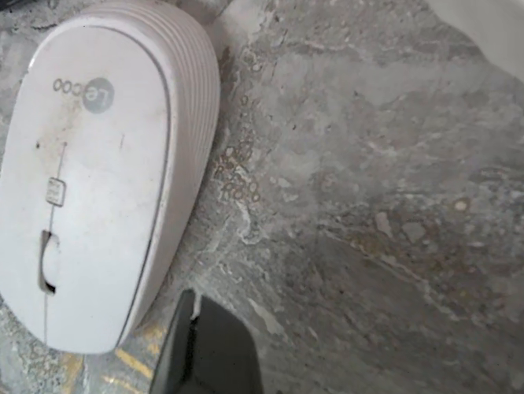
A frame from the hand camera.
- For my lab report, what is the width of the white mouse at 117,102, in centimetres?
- 5.7cm.
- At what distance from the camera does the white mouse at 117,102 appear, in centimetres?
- 13.8cm.
